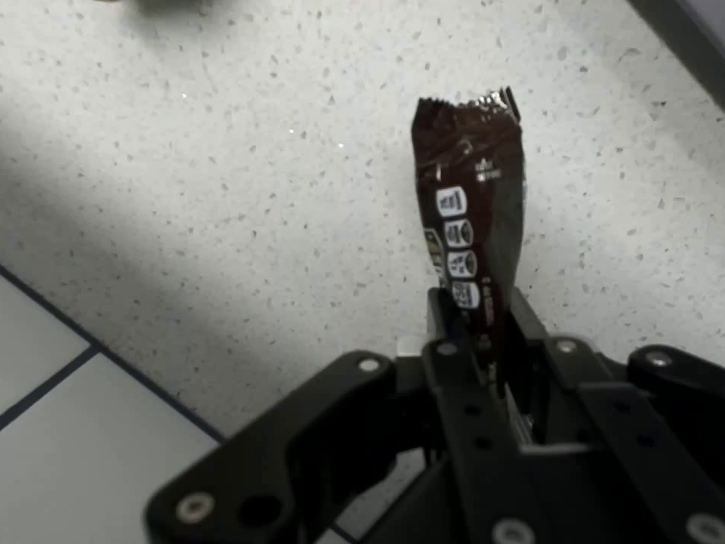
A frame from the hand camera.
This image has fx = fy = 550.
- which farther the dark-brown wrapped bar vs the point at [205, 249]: The point at [205, 249]
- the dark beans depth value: Not visible
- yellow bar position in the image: No yellow bar visible
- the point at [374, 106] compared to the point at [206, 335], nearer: The point at [374, 106]
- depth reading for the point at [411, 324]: 23.7 cm
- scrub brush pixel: Not found
